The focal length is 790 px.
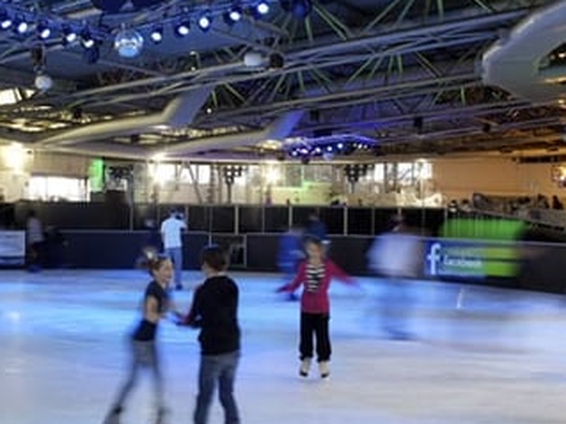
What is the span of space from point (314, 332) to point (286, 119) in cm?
2164

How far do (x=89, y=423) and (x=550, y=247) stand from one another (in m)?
12.5

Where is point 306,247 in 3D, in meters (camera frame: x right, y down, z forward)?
(0.20, 0.34, 7.76)

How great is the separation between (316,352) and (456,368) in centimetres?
151

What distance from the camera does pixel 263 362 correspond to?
860 centimetres

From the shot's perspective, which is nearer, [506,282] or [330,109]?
[506,282]

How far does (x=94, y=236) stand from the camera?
20872 millimetres

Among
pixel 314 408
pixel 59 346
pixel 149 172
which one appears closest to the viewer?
pixel 314 408

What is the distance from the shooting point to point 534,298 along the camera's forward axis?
15.5m

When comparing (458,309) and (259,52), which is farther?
(259,52)

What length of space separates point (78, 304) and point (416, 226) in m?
13.4

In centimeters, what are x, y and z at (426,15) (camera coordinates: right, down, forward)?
(276, -389, 1629)

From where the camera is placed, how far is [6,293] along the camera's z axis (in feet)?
46.8

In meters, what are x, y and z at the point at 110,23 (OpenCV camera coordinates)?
(-3.45, -3.78, 15.55)

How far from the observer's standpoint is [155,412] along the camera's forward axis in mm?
6020

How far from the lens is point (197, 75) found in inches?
814

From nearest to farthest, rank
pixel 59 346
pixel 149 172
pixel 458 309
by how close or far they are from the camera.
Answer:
1. pixel 59 346
2. pixel 458 309
3. pixel 149 172

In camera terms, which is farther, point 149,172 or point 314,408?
point 149,172

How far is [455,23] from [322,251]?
9.02m

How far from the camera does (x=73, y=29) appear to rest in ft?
47.3

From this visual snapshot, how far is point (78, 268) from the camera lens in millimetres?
20497

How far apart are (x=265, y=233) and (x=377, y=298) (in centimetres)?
732

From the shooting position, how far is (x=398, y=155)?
43.6 meters
